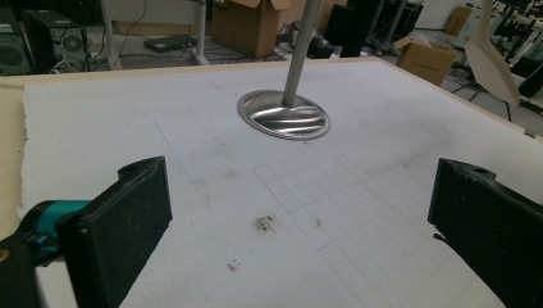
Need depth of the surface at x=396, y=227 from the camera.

11.7 in

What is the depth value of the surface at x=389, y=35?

135.4 in

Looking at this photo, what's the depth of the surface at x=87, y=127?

13.1 in

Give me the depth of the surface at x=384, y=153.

16.2 in

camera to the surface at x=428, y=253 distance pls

11.0 in

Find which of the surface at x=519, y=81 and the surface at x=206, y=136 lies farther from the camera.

the surface at x=519, y=81

